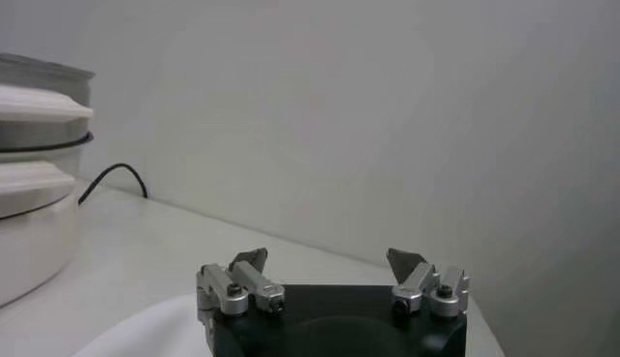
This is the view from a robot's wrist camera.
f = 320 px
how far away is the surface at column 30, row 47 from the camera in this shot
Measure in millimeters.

approx. 639 millimeters

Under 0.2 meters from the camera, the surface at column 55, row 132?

no

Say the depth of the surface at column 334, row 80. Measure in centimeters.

approx. 50.5 centimeters

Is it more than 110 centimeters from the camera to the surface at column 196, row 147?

no

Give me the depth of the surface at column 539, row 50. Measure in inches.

approx. 17.4 inches

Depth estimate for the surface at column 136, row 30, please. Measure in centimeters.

approx. 57.7 centimeters

